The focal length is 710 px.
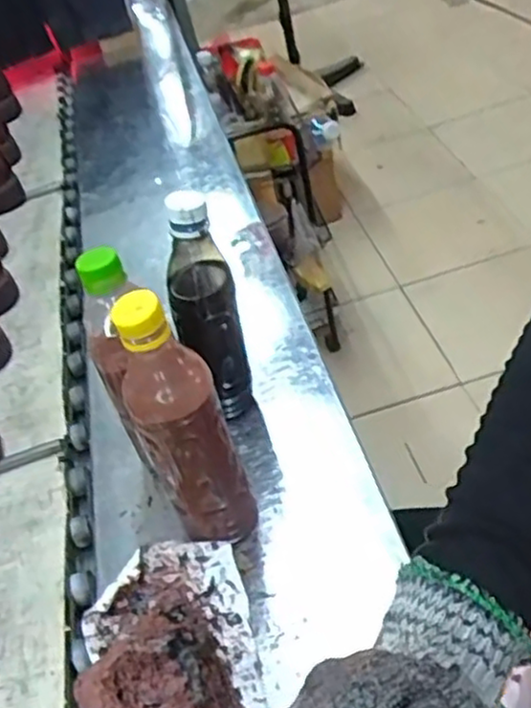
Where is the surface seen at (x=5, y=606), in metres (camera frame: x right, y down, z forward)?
(-0.210, 0.204, 0.565)

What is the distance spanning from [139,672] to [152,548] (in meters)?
0.142

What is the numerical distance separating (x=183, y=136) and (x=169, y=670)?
1064 mm

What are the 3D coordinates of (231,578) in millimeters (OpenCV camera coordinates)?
(-25, 162, 504)

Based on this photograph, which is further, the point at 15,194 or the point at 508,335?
the point at 508,335

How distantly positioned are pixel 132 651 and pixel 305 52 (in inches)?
106.50

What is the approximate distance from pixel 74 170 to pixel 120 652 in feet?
2.889

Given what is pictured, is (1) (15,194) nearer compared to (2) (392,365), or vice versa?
(1) (15,194)

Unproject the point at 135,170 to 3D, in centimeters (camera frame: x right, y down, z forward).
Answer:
(-18.7, -26.3, 102.2)

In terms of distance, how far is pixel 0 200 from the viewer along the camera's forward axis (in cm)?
106.4

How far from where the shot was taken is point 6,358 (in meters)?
0.806

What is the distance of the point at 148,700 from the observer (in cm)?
38.6

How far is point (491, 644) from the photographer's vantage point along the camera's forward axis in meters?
0.280

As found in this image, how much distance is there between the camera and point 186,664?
1.274 feet

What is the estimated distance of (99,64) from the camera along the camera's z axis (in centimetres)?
142.0

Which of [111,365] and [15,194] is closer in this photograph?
[111,365]

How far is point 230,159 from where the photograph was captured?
103.9 centimetres

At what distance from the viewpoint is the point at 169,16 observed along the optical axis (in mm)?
1552

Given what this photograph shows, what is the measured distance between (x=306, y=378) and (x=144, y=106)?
0.704m

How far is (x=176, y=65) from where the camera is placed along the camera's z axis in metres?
1.272

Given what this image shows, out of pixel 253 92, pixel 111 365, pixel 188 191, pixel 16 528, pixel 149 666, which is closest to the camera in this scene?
pixel 149 666

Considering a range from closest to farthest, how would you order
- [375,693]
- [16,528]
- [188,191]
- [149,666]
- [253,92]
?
1. [375,693]
2. [149,666]
3. [16,528]
4. [188,191]
5. [253,92]

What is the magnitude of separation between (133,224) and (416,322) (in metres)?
0.984
